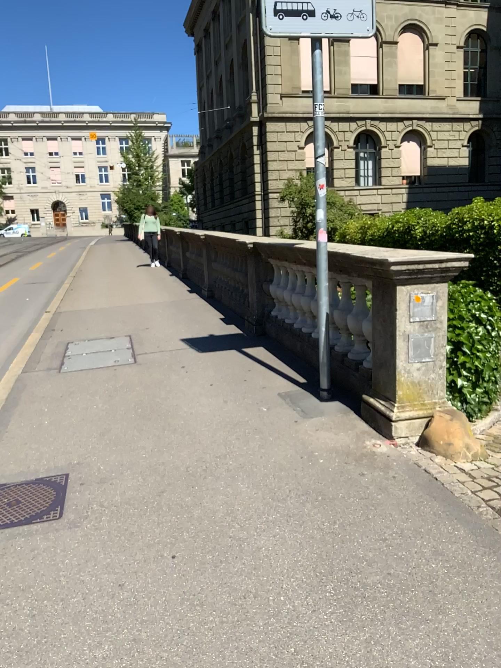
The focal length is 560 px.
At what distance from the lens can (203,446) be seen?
3371 millimetres

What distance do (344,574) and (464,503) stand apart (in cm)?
77

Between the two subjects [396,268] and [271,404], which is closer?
[396,268]

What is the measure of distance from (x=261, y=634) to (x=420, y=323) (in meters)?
2.01

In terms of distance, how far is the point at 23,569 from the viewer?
230cm

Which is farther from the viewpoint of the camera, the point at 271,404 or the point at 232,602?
the point at 271,404

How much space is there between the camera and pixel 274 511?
261cm

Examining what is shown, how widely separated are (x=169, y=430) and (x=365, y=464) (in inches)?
50.8

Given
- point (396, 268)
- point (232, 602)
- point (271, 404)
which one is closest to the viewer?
point (232, 602)

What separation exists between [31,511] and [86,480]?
348 millimetres

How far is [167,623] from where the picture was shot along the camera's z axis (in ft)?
6.33

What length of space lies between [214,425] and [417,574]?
71.5 inches

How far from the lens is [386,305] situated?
3.54 metres

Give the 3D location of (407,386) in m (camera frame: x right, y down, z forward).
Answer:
(0.91, 0.32, 3.29)

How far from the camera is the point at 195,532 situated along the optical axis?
2.47 meters

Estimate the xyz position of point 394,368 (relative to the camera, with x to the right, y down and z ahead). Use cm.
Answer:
(83, 21, 329)

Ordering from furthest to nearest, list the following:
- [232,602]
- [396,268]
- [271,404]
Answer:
[271,404] → [396,268] → [232,602]

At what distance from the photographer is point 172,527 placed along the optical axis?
253 cm

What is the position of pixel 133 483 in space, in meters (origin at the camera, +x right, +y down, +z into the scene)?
(-0.62, 0.79, 2.95)

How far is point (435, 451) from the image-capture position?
3.15 meters

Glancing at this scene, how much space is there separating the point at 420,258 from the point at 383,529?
1556 mm

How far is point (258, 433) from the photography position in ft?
11.5
